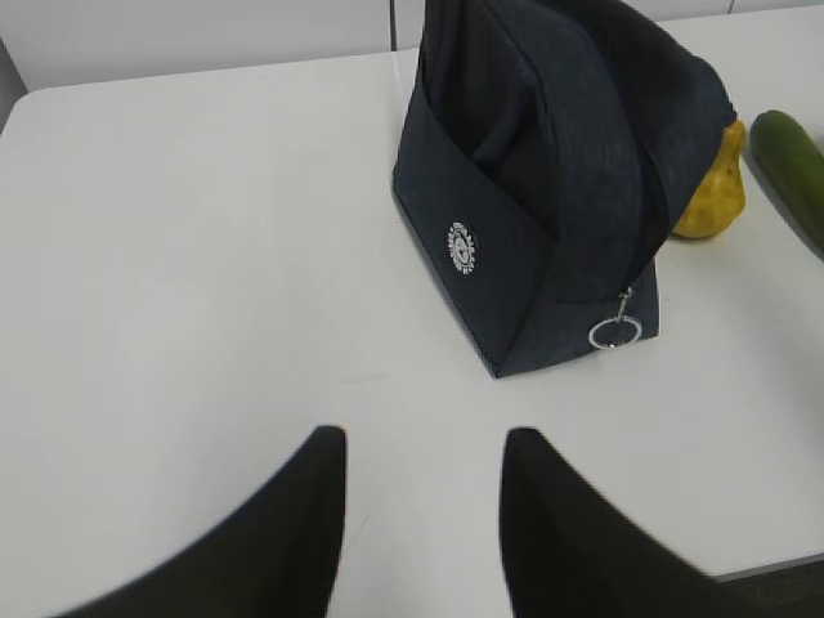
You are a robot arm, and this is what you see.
Judged from the camera's view, is the sentence 'the pear is not on the gripper's right' false or true?
false
With col = int(2 * x / width), which index would the pear get, column 1 or column 0?
column 1
